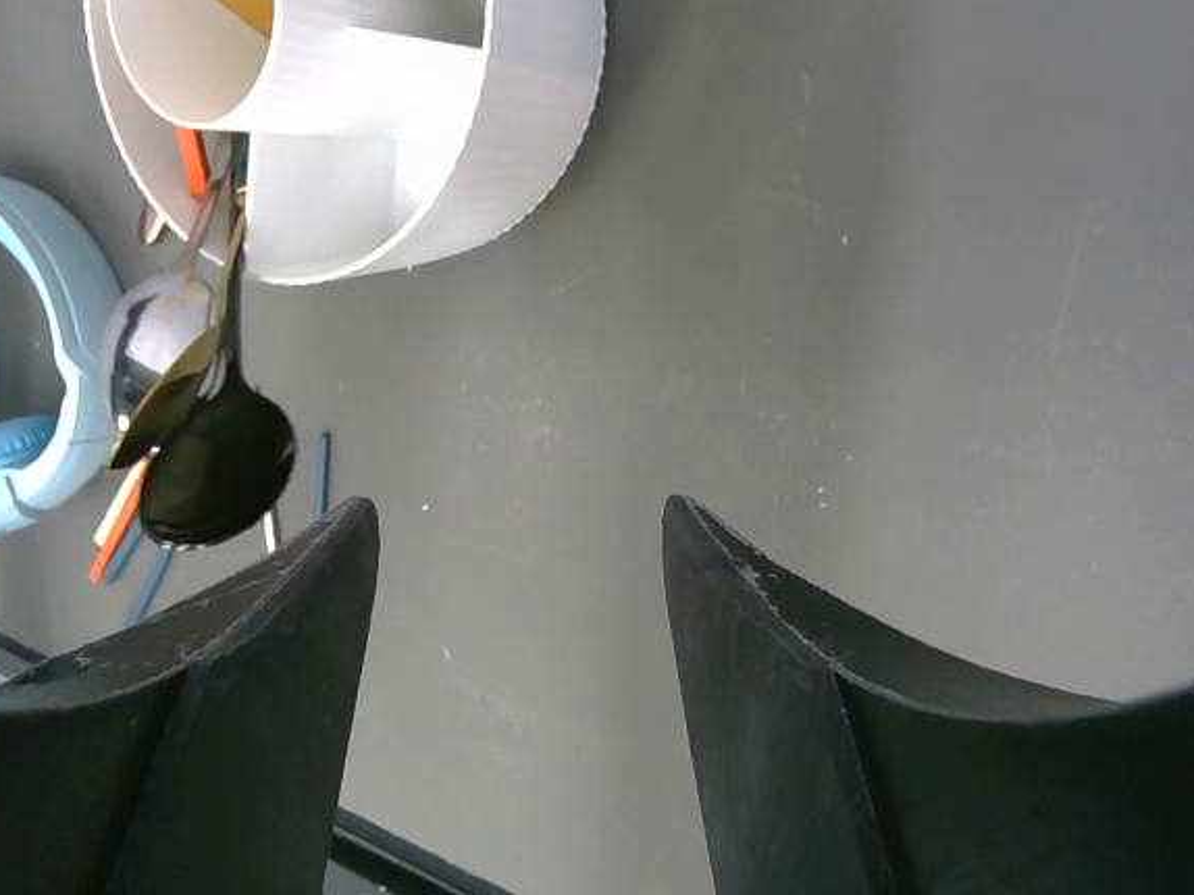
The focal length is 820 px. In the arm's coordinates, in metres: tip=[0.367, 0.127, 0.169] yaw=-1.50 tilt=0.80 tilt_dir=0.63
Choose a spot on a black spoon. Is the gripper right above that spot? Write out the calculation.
Black spoon: pixel (221, 469)
Going straight down, the gripper lands at: (733, 376)
Error right in the image ≈ -0.095 m
Error up in the image ≈ -0.010 m
Image right, in the arm's axes = (cos(yaw), sin(yaw)) = (cos(-1.50), sin(-1.50)) = (0.071, -0.997)
Image up, in the arm's axes = (-sin(yaw), cos(yaw)) = (0.997, 0.071)
Move = error right × image right + error up × image up = -0.095 × (0.071, -0.997) + (-0.010) × (0.997, 0.071) = (-0.017, 0.094) m
New position = tip + move = (0.367, 0.127) + (-0.017, 0.094) = (0.350, 0.221) m
Length of the move = √((-0.017)² + 0.094²) = 0.096 m
Lined up (within 0.02 m)? 0.096 ≥ 0.02, so no
